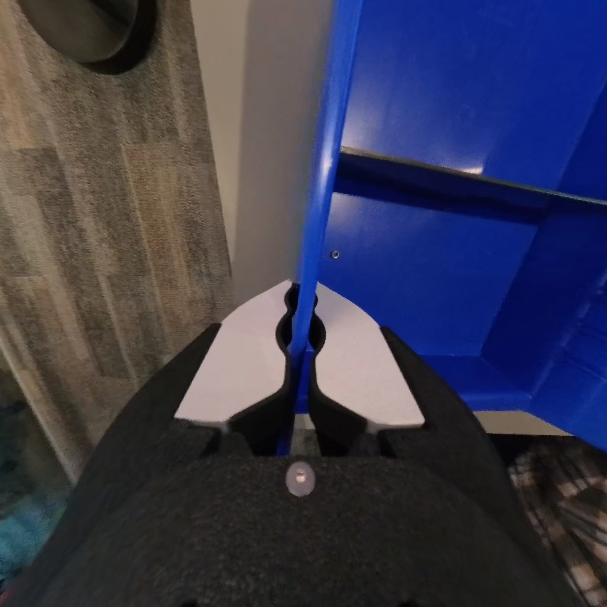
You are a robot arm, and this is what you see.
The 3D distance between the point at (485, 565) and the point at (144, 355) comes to 142.2 centimeters.
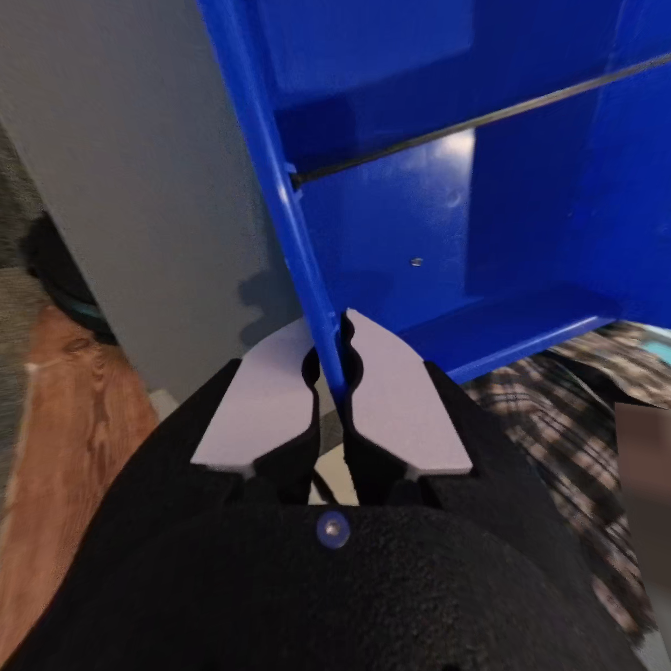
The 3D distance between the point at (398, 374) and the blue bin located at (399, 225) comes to 11.1 centimeters.
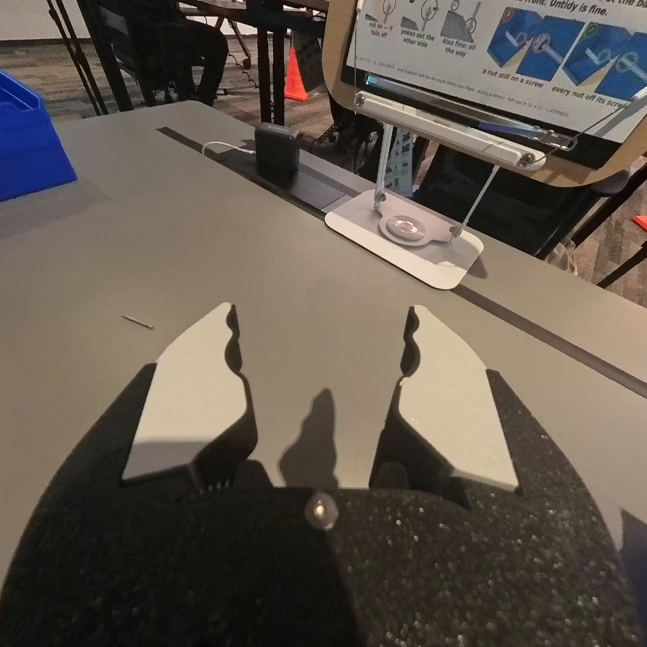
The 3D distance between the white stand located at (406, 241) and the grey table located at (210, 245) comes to 28.4 centimeters.
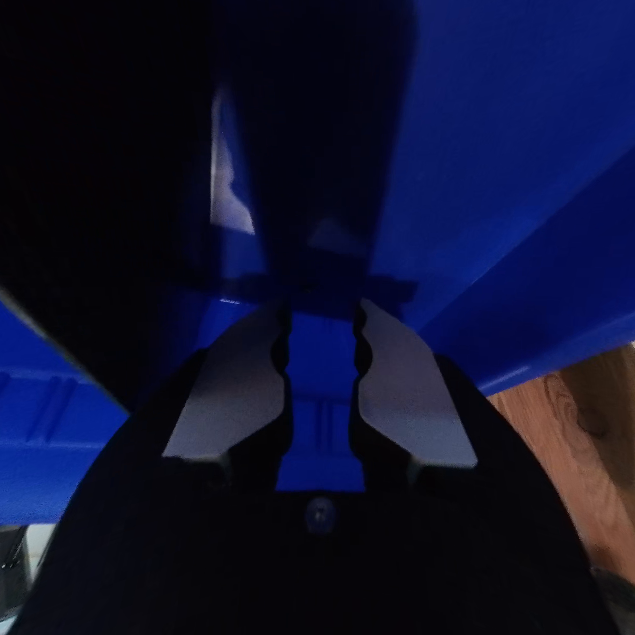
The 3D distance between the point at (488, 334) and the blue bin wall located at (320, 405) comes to 9.1 centimeters.
